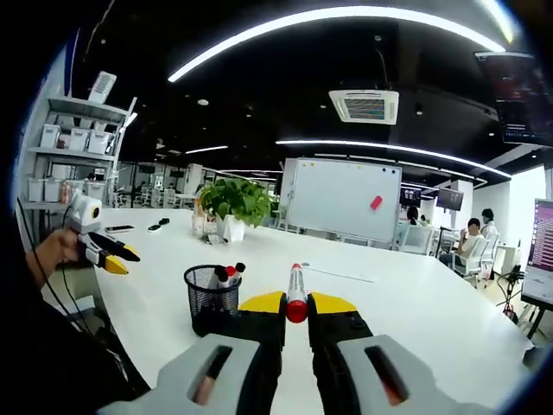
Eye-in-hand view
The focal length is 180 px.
the whiteboard near column 334, row 194 measured width: 58.6 cm
direct distance the potted plant near column 238, row 202–the whiteboard near column 334, row 194: 89.6 cm
depth reading for the potted plant near column 238, row 202: 75.6 cm
